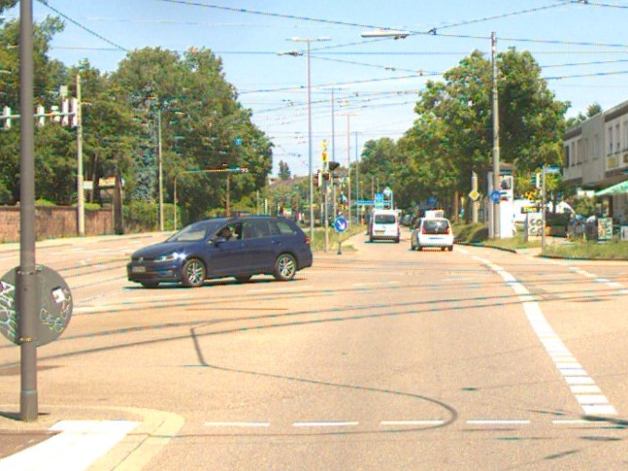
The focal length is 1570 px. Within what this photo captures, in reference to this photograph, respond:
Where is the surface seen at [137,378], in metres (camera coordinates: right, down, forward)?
(-1.68, 1.29, 15.19)

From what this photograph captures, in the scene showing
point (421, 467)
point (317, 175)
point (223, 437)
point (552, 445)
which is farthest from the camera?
point (317, 175)

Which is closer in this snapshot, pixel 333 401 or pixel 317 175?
pixel 333 401

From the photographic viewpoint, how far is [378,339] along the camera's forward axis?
63.3 ft

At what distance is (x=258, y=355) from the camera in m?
17.3

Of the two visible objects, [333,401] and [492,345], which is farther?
[492,345]

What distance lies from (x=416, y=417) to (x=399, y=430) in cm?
65

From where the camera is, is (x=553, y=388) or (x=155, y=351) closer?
(x=553, y=388)

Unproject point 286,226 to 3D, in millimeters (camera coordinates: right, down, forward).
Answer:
(-606, -185, 36641)

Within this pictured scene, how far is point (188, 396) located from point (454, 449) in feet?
12.3

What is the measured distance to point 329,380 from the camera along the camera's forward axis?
582 inches

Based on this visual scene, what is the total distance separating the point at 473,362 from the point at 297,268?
66.9 feet

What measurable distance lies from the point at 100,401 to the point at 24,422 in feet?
5.26

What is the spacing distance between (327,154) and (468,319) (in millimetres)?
43280

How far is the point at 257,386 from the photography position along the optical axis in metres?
14.3

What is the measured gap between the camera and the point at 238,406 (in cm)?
1295

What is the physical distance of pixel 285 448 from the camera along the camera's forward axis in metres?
10.7

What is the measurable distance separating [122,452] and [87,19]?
4670 centimetres

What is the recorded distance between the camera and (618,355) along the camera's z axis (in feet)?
55.3

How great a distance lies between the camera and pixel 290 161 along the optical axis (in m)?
66.1

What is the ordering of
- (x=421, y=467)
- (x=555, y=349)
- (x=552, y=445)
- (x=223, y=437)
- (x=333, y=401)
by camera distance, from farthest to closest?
(x=555, y=349), (x=333, y=401), (x=223, y=437), (x=552, y=445), (x=421, y=467)

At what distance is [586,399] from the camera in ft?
42.5

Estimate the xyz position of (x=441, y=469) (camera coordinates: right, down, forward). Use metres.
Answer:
(0.79, 1.38, 9.64)
